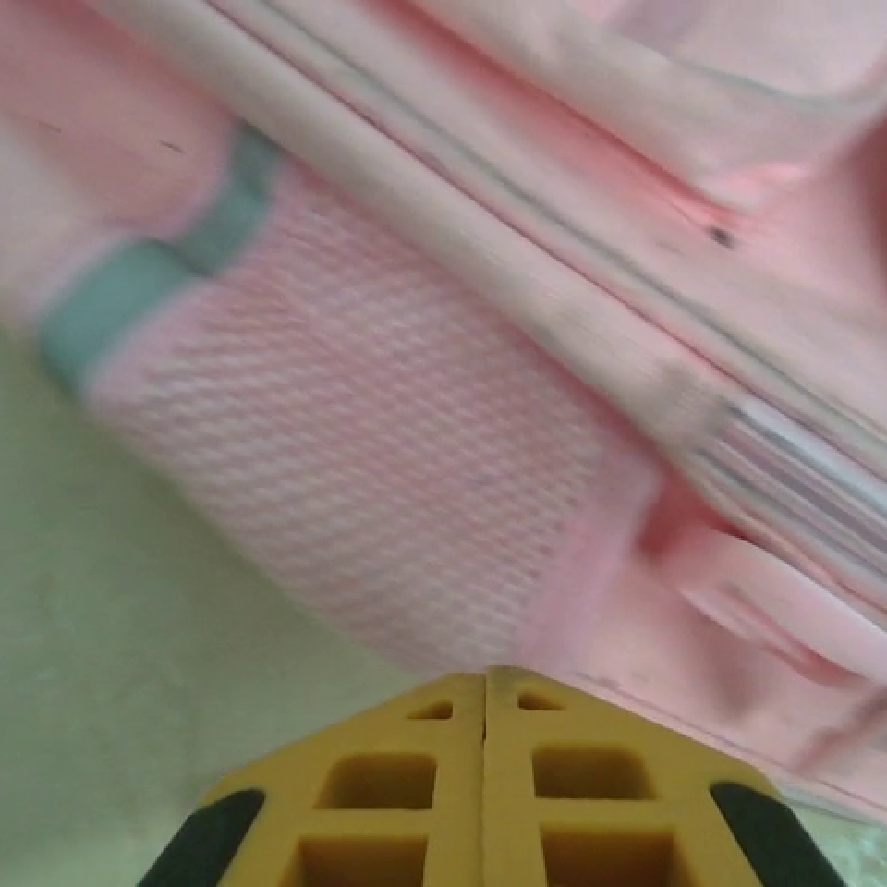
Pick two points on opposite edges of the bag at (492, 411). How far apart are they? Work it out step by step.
True size ≈ 8.1 cm
Opposite edges: (413, 665), (587, 107)
Size in pixels = √((587 - 413)² + (665 - 107)²) = 584 px
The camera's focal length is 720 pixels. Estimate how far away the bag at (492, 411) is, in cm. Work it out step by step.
Distance = focal length · true size / size in pixels = 720 · 8.1 / 584 = 10.0 cm
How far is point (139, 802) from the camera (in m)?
0.12
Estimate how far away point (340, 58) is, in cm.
9.3
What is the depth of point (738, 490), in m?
0.10
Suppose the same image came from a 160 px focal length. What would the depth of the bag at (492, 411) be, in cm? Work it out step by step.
Distance = focal length · true size / size in pixels = 160 · 8.1 / 584 = 2.2 cm
